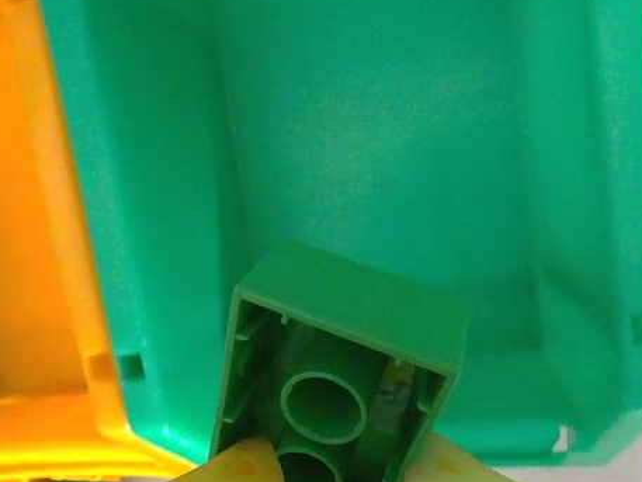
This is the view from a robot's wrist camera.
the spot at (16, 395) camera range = 22 cm
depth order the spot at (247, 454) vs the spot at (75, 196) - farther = the spot at (75, 196)
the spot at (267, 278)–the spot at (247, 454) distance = 3 cm
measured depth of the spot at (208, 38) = 19 cm
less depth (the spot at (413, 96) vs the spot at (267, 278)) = the spot at (267, 278)
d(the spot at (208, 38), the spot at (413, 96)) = 7 cm
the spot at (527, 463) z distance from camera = 16 cm
